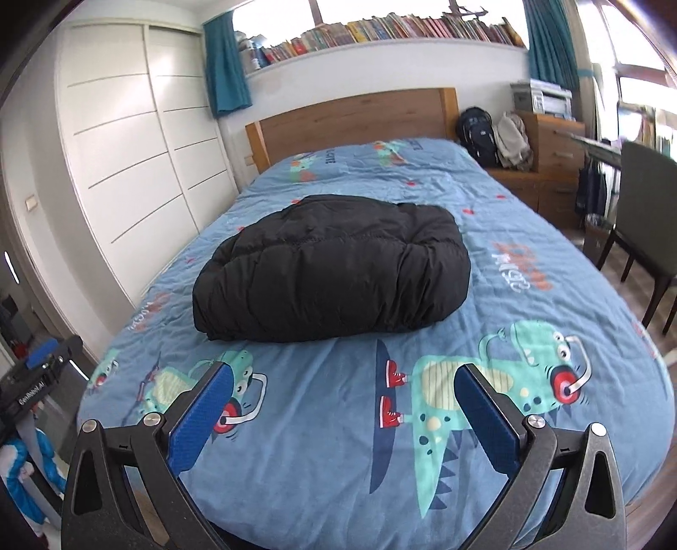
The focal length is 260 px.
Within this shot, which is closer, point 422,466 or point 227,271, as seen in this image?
point 422,466

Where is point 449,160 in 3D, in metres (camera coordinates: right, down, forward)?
(0.587, -0.709, 1.240)

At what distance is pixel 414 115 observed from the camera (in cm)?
148.6

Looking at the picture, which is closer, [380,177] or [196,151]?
[380,177]

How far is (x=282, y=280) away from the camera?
1.308 ft

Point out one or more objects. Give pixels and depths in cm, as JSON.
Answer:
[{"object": "blue dinosaur-print cover", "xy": [487, 296], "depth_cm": 45.3}]

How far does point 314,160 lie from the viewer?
155.1 centimetres

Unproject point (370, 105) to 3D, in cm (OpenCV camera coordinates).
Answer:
(18.8, -127.8, 149.7)

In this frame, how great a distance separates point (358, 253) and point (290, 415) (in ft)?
0.859

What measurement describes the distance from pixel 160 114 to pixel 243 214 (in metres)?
0.958

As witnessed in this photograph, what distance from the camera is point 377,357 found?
0.402 m

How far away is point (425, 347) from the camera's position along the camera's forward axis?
1.298ft

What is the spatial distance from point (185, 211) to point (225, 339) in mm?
1345

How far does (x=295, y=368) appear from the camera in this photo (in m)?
0.417

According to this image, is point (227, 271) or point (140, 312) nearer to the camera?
point (227, 271)

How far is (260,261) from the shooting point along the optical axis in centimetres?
43.9

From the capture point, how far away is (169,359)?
1.675ft

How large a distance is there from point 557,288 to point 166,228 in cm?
174.8
